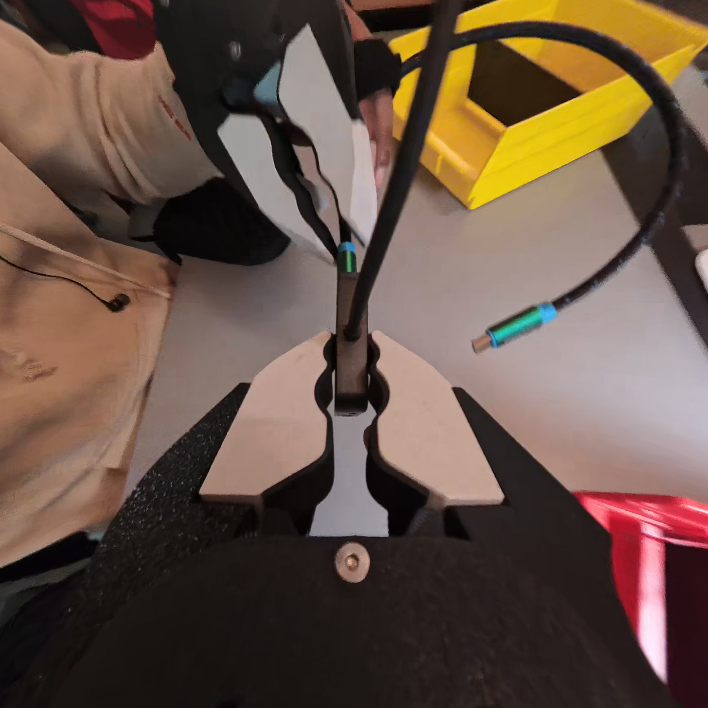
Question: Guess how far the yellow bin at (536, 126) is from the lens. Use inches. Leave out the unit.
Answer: 11.7

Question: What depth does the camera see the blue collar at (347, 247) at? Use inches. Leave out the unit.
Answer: 6.2

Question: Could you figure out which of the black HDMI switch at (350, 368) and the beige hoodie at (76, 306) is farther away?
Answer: beige hoodie

